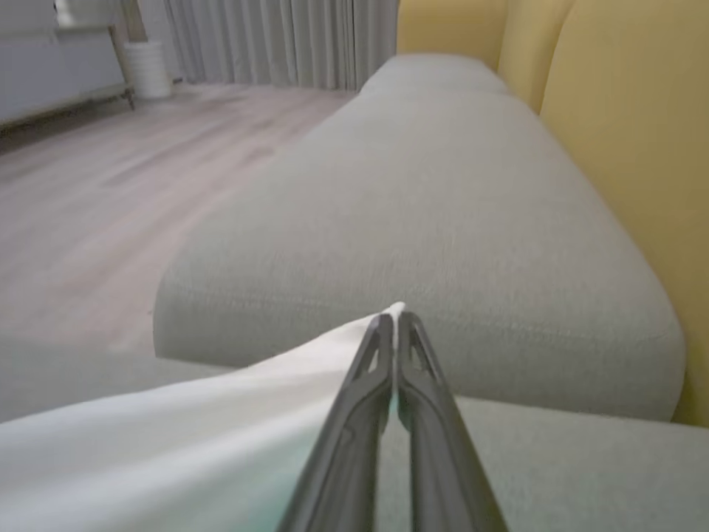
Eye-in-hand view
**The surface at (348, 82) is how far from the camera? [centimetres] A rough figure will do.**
~324 cm

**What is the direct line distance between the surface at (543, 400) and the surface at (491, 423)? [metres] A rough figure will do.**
~0.14 m

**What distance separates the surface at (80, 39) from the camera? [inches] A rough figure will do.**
~86 in

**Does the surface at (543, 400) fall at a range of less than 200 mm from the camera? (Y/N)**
N

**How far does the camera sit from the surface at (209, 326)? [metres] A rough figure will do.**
~0.37 m

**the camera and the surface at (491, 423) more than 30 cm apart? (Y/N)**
N

